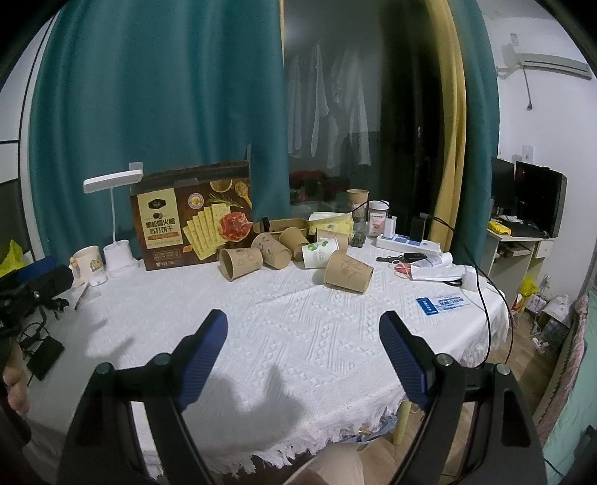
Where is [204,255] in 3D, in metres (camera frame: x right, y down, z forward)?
(-0.270, 0.016, 0.595)

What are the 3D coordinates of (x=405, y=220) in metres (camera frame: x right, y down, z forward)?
(0.583, -0.166, 1.198)

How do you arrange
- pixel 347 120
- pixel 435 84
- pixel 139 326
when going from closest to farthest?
pixel 139 326 < pixel 435 84 < pixel 347 120

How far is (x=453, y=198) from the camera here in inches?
34.93

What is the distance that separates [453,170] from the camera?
32.62 inches

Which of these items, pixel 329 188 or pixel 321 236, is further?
pixel 329 188

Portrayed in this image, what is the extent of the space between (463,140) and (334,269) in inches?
35.93

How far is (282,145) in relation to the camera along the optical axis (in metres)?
0.62

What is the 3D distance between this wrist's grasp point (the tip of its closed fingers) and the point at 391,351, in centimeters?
5.5

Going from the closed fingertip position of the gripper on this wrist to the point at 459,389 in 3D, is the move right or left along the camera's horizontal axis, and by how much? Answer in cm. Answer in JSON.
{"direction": "right", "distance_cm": 5.2}

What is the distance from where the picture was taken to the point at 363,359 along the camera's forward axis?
29.9 centimetres

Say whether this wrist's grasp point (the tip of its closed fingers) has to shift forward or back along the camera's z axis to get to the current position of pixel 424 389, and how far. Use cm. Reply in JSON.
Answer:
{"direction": "back", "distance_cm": 6.8}

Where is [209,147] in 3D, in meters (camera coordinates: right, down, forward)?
(-0.287, -0.320, 0.621)

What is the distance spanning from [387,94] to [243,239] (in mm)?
1206

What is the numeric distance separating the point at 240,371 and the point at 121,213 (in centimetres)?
63.9

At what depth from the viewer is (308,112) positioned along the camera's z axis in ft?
3.68

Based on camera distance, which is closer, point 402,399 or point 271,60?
point 402,399

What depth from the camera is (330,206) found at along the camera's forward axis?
125.0 cm

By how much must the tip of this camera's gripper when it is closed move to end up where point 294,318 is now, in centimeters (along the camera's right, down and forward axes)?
(-1.5, 8.5, 26.4)

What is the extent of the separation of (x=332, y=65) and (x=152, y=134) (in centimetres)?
118.0

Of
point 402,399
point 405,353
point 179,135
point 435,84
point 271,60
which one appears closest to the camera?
point 405,353

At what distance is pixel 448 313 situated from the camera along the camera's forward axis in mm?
363

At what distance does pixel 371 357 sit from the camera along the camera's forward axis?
0.983 feet

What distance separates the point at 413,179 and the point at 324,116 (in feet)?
2.10

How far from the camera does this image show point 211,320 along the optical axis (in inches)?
3.98

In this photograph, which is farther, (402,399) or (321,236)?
(321,236)

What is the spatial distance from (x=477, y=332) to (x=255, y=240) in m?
0.55
